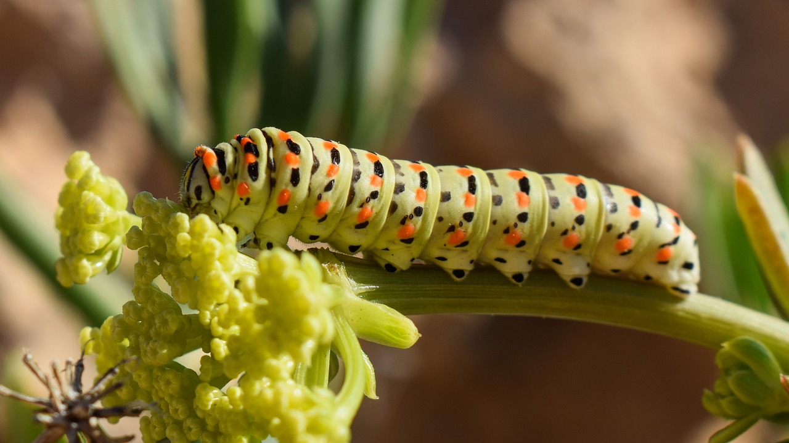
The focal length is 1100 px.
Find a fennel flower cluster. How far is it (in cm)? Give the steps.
Location: (230, 331)
Opposite edges: (61, 199), (348, 423)
Size in the image = sqrt((348 - 61)^2 + (423 - 199)^2) = 364 px
Real size: about 2.6 cm
Distance = focal length * real size / size in the image = 1100 * 2.6 / 364 = 7.9 cm
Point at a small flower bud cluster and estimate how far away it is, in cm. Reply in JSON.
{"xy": [90, 222], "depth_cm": 8.6}
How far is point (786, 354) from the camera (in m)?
0.098
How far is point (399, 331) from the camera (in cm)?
8.4
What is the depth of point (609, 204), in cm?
11.0
